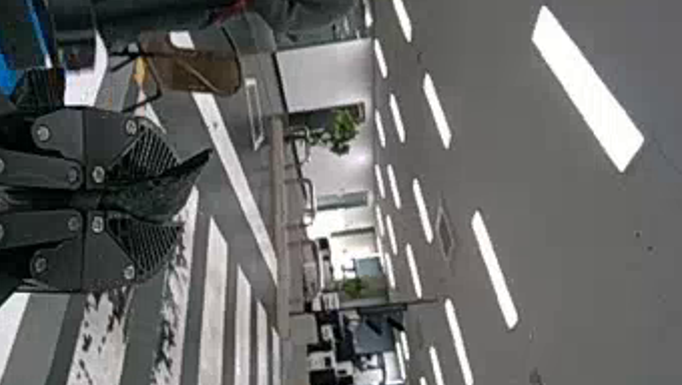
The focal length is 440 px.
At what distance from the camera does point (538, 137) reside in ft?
11.07

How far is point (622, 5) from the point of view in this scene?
233.3 centimetres

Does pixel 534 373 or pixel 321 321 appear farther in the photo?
pixel 321 321

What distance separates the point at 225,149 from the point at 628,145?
12.338 ft

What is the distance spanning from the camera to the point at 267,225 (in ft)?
23.24

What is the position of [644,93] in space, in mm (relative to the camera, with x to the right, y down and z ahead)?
(1500, -492, 2219)

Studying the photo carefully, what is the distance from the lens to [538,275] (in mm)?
3653

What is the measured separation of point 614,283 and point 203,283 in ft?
9.29

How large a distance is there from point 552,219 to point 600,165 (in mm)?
750

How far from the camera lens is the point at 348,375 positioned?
31.318ft

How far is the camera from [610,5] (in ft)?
7.96

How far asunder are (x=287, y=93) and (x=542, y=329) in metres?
7.89

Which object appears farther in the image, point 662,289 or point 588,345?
point 588,345

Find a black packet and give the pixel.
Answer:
(161, 193)

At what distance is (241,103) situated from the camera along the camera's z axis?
6.13 m

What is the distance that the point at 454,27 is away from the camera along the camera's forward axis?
16.562ft

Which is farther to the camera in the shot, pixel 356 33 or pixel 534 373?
pixel 356 33

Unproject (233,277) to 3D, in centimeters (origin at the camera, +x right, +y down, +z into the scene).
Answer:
(-108.6, 86.0, 433.3)
